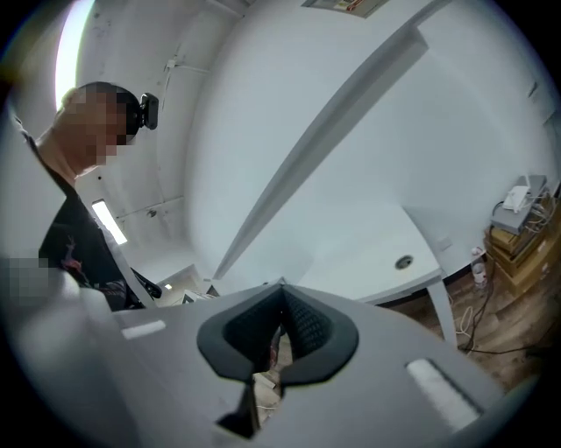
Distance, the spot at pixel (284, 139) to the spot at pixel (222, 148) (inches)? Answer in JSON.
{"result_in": 30}
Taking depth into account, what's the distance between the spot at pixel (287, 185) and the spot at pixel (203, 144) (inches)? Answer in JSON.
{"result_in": 49}
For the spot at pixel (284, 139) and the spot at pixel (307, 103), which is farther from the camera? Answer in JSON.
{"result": "spot at pixel (284, 139)"}
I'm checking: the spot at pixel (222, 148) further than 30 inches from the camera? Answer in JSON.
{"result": true}
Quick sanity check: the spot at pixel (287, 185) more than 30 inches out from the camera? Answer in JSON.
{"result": true}
